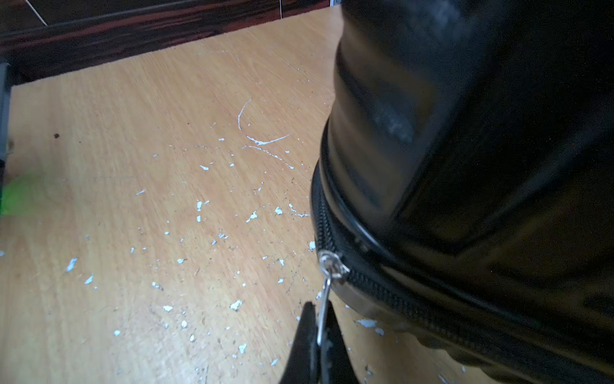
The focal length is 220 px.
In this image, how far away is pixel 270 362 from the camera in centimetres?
15.3

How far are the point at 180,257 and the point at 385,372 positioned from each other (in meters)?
0.184

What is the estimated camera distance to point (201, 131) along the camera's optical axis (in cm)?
28.4

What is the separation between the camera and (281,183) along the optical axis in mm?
240

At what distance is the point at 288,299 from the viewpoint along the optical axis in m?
0.175

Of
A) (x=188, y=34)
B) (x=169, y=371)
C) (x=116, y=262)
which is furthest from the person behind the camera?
(x=188, y=34)

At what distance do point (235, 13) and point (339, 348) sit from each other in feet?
2.017

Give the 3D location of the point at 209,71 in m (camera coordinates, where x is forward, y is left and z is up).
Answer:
(0.368, 0.166, 0.190)

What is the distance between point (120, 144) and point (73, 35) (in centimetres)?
28.7

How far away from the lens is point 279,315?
168 mm

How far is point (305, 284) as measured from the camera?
0.595ft

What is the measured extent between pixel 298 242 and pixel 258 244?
0.124 ft

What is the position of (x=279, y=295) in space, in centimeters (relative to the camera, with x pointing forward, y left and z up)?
(17.7, 2.2, -8.0)

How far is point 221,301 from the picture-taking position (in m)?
0.173

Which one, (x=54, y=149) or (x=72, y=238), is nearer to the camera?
(x=72, y=238)

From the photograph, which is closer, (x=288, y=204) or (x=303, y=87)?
(x=288, y=204)

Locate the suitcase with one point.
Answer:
(466, 167)

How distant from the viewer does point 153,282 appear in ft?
0.594
